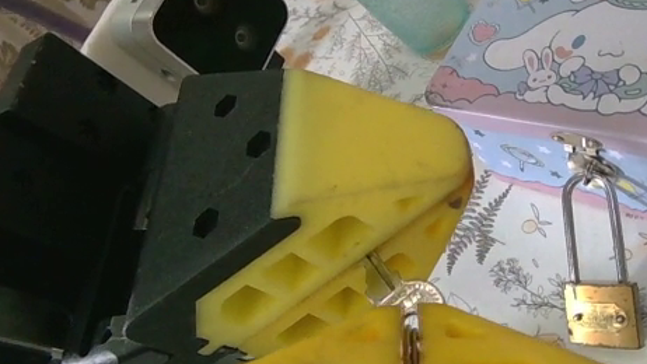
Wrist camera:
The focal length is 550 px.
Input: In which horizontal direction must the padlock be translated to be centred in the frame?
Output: Left
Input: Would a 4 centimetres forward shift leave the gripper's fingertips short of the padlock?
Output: Yes
